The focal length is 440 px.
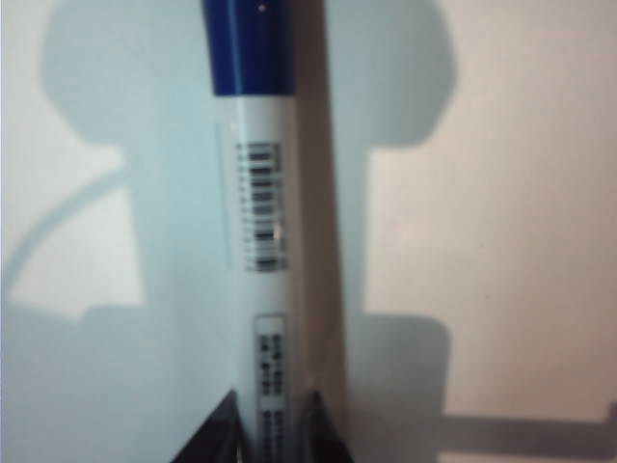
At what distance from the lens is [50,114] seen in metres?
0.095

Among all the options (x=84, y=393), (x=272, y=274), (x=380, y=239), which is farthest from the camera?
(x=84, y=393)

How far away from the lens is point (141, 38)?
0.088 m

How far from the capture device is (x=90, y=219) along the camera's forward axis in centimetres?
10.3

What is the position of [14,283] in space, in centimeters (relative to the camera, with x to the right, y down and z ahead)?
(-7.6, 1.3, 11.0)

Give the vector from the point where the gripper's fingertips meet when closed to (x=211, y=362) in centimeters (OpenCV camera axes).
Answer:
(-1.8, -0.4, 1.8)

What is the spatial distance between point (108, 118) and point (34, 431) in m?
0.094

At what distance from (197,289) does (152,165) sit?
3.1cm

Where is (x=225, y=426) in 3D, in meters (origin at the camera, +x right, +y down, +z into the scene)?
(-0.017, 0.037, 0.083)

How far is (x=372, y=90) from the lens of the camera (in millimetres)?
88

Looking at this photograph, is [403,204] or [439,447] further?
[439,447]

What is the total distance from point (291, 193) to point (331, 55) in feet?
0.099

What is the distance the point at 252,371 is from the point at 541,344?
0.068 metres

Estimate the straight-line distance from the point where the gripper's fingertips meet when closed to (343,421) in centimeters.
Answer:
2.9

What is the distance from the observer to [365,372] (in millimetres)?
110

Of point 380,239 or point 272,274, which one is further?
point 380,239

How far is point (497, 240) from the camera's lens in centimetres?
9.6

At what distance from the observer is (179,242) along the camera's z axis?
103 mm

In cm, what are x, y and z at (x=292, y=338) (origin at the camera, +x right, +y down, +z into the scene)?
(-0.5, 2.0, 8.2)

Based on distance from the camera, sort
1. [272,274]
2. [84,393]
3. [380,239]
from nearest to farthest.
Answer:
[272,274], [380,239], [84,393]

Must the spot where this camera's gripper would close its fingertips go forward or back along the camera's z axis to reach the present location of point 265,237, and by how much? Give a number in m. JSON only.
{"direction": "back", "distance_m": 0.019}

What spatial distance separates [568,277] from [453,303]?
2.5cm

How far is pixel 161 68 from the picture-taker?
90mm

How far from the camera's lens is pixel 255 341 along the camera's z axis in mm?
80

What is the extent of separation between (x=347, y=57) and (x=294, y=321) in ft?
0.171

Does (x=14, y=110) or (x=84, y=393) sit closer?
(x=14, y=110)

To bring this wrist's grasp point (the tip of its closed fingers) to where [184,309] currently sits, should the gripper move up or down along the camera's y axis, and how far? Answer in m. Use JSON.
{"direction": "up", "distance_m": 0.019}
